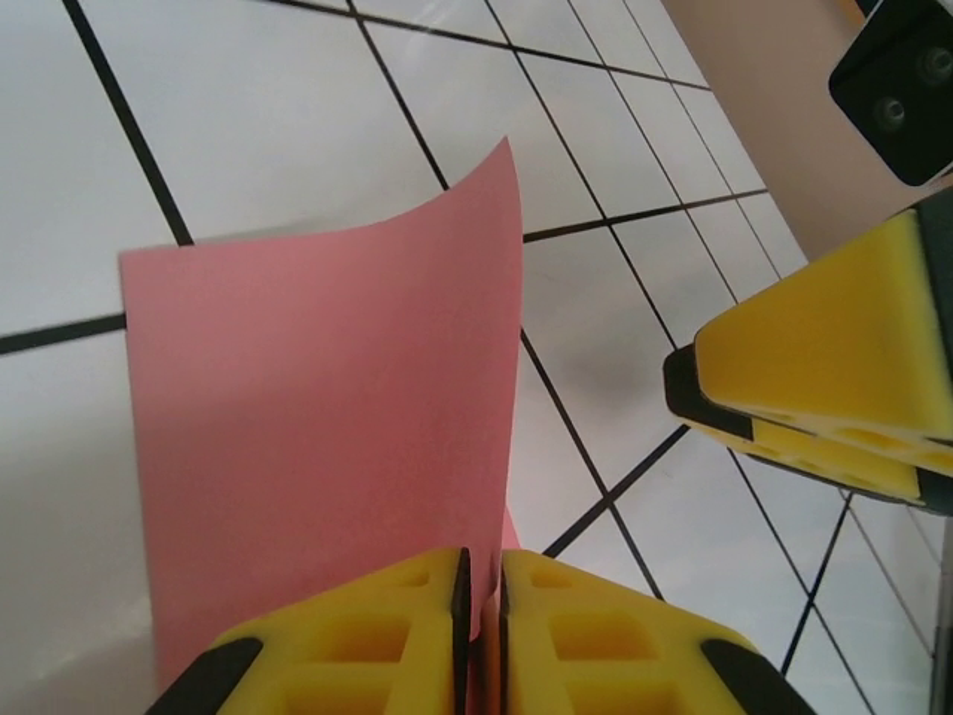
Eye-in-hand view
* **up-down alignment to the white tile near (606, 142), tool frame:** 3.7 centimeters up
* **fingertip approach offset of the pink sheet near (325, 379):** 6.3 centimeters
* **pre-approach end effector alignment for the pink sheet near (325, 379):** 3.9 centimeters to the left; 0.2 centimeters up
* **the white tile near (606, 142) left-right relation to gripper:** Right
* **fingers to the white tile near (606, 142) forward along the gripper's axis:** 27.2 centimeters
